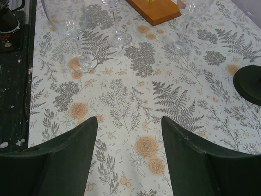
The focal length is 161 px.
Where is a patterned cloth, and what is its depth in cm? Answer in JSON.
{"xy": [128, 126], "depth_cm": 34.6}
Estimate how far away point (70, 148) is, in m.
0.083
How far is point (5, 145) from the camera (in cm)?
32.9
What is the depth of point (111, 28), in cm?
50.9
